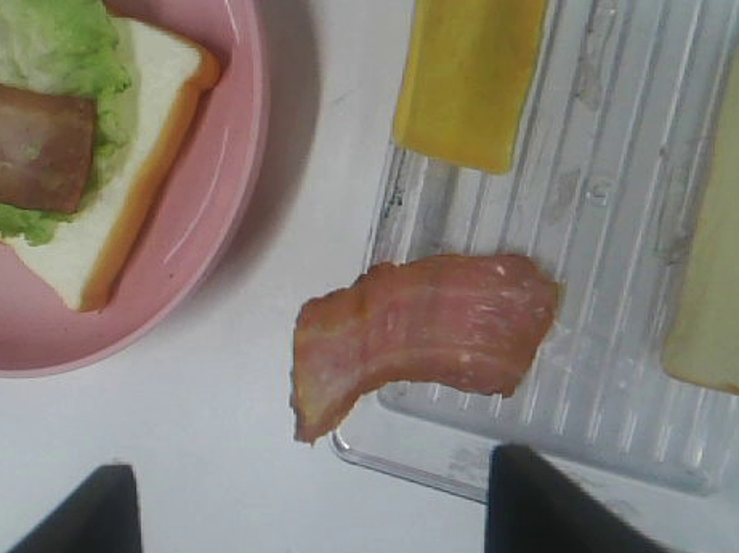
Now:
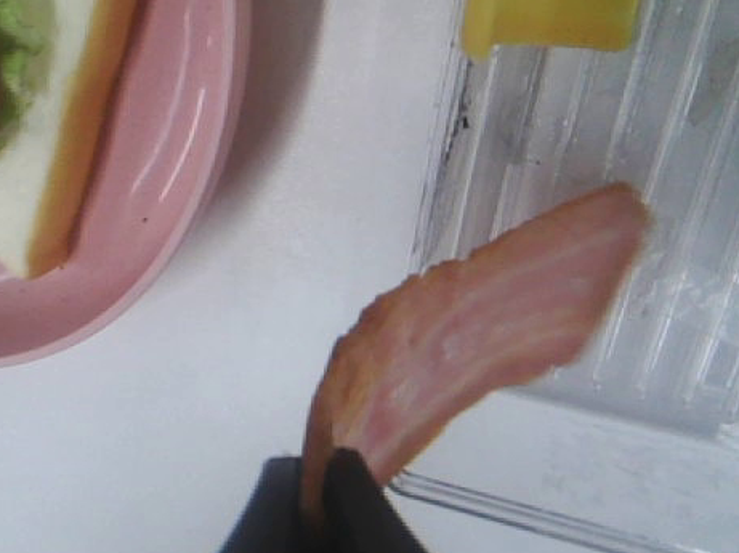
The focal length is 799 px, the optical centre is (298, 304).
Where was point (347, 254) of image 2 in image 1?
hidden
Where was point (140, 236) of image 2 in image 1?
[167, 286]
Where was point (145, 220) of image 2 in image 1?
[172, 275]
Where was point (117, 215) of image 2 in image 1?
[151, 272]
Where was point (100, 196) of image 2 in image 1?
[140, 258]
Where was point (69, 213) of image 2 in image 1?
[118, 265]
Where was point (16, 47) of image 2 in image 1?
[108, 142]
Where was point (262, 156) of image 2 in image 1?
[261, 236]
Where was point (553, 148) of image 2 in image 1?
[461, 237]
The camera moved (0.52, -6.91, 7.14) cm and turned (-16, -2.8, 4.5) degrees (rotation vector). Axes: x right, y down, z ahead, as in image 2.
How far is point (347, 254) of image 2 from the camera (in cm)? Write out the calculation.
Same point in image 1: hidden, so can't triangulate
Depth ≈ 22.2 cm
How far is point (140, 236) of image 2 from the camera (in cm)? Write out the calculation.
Same point in image 1: (167, 286)
Lens distortion: small
Without the rotation = (167, 286) rotated by (16, 2.8, -4.5) degrees = (192, 66)
Parallax in y = 66 - 236 = -170 px
Pixels from centre = 66 - 304 = -238 px
Depth = (focal length × move down - pixels from centre × move ahead) / parallax = (799 × (-6.91) - (-238) × 7.14) / (-170) = (-5521.09 - (-1699.32)) / (-170) = -3821.77 / (-170) = 22.5 cm
